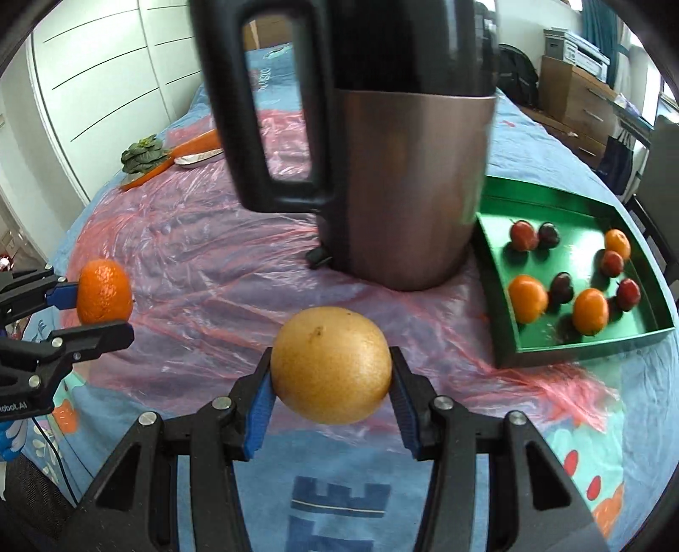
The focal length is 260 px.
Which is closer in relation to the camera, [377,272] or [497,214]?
[377,272]

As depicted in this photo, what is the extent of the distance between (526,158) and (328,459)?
0.532 metres

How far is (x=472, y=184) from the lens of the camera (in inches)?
5.74

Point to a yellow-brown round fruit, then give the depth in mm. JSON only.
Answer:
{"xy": [330, 364], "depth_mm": 87}

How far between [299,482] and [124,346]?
0.131 metres

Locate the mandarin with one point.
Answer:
(105, 291)

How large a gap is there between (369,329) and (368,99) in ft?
0.364

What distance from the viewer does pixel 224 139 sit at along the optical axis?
4.50 inches

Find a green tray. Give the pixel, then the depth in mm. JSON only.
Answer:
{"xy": [492, 272], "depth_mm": 182}

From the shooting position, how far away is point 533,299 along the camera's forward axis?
154 mm

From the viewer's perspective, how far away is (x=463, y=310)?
0.627 ft

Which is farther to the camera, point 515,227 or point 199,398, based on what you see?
point 515,227

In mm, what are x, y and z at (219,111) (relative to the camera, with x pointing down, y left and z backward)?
(-87, 56, -101)

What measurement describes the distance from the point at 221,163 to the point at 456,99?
41.0 centimetres

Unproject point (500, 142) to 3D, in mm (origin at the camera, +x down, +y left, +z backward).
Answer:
(-281, -332, -377)

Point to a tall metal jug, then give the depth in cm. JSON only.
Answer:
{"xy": [407, 170], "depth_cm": 13.5}

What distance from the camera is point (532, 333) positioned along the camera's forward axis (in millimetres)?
165

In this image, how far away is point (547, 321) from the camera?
168 mm

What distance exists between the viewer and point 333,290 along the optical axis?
212mm

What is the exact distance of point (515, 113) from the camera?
0.569 metres

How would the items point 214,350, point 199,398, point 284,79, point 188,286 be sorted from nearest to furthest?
point 199,398 < point 214,350 < point 188,286 < point 284,79
